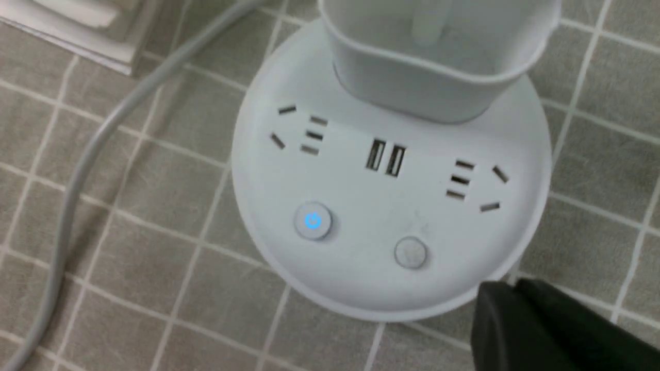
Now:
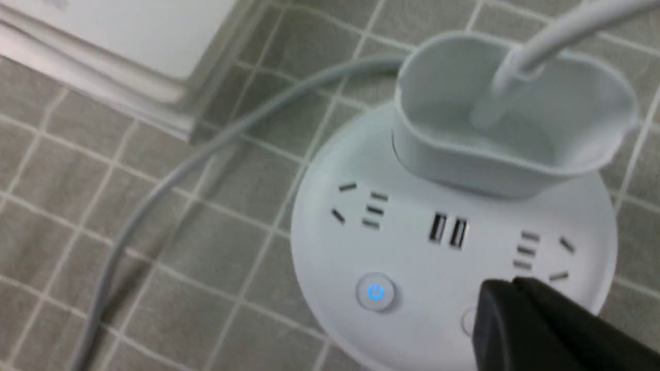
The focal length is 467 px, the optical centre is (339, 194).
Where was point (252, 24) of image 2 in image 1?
out of view
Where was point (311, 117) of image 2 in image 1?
[256, 39]
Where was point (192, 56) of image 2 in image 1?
out of view
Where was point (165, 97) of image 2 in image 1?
[98, 22]
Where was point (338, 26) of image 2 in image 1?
out of view
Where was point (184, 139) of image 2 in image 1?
[126, 72]
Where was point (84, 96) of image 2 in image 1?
[17, 28]
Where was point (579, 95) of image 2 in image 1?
out of view
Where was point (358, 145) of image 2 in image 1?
[301, 61]
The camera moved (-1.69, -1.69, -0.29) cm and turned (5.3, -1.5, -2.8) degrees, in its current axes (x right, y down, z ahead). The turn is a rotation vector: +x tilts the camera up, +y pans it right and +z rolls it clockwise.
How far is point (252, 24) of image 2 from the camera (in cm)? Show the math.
In image 1: out of view, so can't triangulate
Estimated depth ~ 24.5 cm
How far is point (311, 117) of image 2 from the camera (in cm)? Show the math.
In image 1: (256, 39)
Lens distortion: small
Without the rotation = (256, 39) rotated by (-5.3, 1.5, 2.8) degrees = (277, 83)
Parallax in x = 277 - 311 = -34 px
Pixels from centre = 277 - 339 = -62 px
Depth = (focal length * move right - pixels from centre * move ahead) / parallax = (467 * (-1.69) - (-62) * (-0.29)) / (-34) = (-789.23 - 17.98) / (-34) = -807.21 / (-34) = 23.7 cm
